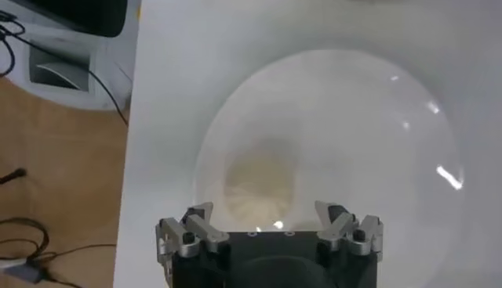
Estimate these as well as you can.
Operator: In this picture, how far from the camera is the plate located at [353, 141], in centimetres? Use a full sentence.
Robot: In camera coordinates, the plate located at [353, 141] has a depth of 30.6 centimetres.
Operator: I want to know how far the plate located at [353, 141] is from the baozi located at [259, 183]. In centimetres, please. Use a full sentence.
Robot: The actual distance between the plate located at [353, 141] and the baozi located at [259, 183] is close to 12.2 centimetres.
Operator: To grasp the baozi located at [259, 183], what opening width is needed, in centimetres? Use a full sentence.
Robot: The width of the baozi located at [259, 183] is 7.8 centimetres.
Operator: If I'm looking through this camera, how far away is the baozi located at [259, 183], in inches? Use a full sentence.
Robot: The camera is separated from the baozi located at [259, 183] by 11.4 inches.
